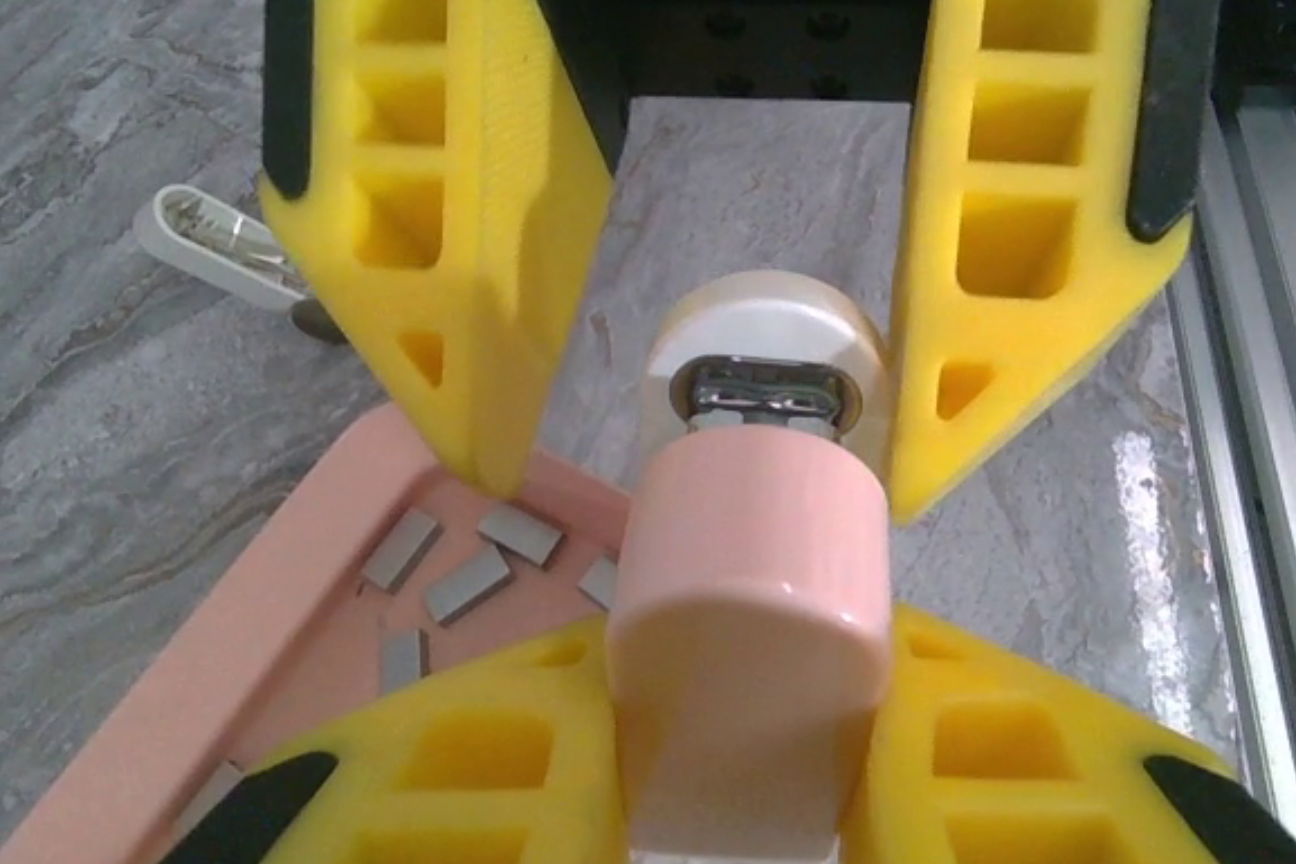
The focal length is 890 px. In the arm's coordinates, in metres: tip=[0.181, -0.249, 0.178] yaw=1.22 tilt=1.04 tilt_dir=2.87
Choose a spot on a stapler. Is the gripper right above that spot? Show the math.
Stapler: at (749, 613)
Where the gripper would land: (735, 667)
Gap right in the picture ≈ 0.006 m
Gap up in the picture ≈ -0.005 m (measured in the arm's xy plane; from this camera angle, the point appears above the landing spot)
Picture right, in the arm's axes = (cos(yaw), sin(yaw)) = (cos(1.22), sin(1.22)) = (0.344, 0.939)
Picture up, in the arm's axes = (-sin(yaw), cos(yaw)) = (-0.939, 0.344)
Move = gap right * picture right + gap up * picture up = 0.006 * (0.344, 0.939) + (-0.005) * (-0.939, 0.344) = (0.007, 0.004) m
New position = tip + move = (0.181, -0.249) + (0.007, 0.004) = (0.188, -0.245) m
Distance to move = sqrt(0.007^2 + 0.004^2) = 0.008 m
Lined up (within 0.02 m)? 0.008 < 0.02, so yes
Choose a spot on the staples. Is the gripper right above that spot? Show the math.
Staples: at (477, 566)
Where the gripper would land: (735, 667)
Gap right in the picture ≈ -0.100 m
Gap up in the picture ≈ 0.068 m
Picture right, in the arm's axes = (cos(yaw), sin(yaw)) = (cos(1.22), sin(1.22)) = (0.344, 0.939)
Picture up, in the arm's axes = (-sin(yaw), cos(yaw)) = (-0.939, 0.344)
Move = gap right * picture right + gap up * picture up = -0.100 * (0.344, 0.939) + 0.068 * (-0.939, 0.344) = (-0.098, -0.071) m
New position = tip + move = (0.181, -0.249) + (-0.098, -0.071) = (0.083, -0.320) m
Distance to move = sqrt((-0.098)^2 + (-0.071)^2) = 0.121 m
Lined up (within 0.02 m)? 0.121 >= 0.02, so no
